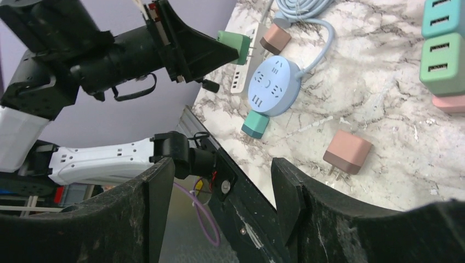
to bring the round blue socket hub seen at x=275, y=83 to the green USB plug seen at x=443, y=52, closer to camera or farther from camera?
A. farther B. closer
B
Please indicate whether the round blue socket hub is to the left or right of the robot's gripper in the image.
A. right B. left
A
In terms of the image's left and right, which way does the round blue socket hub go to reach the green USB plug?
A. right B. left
A
